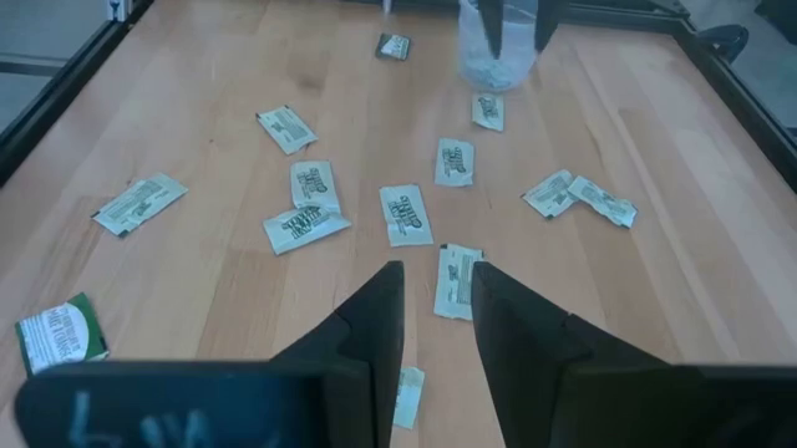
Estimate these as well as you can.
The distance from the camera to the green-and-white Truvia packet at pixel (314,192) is 33.8 cm.
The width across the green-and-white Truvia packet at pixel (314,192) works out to 3.6 cm.
